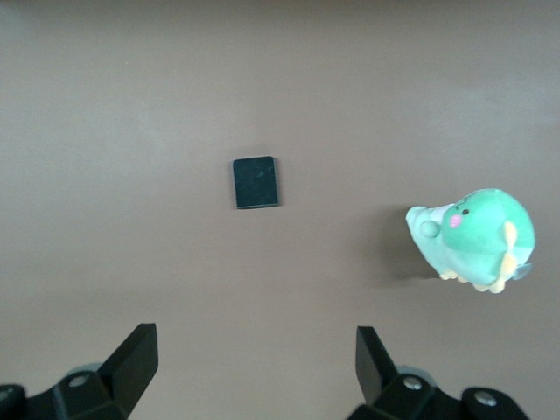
Input: From where this photo was taken, how far away is the spot at pixel [223, 56] in meters? Tell me briefly.
Output: Roughly 0.565 m from the viewpoint.
Input: Report the depth value at the spot at pixel [283, 393]. I need it in meters. Tell me briefly.
Output: Estimated at 0.616 m.
Input: How far does the spot at pixel [461, 50] sit from the spot at pixel [223, 56] in meters? Tell me briefly.
Output: About 0.394 m.
Input: How far from the camera would you say the spot at pixel [461, 50] is in meters? Tell me briefly.
Output: Depth: 0.553 m.
Input: please estimate depth for the spot at pixel [143, 52]
I need it in meters. Answer in a sentence.
Output: I'd say 0.568 m.
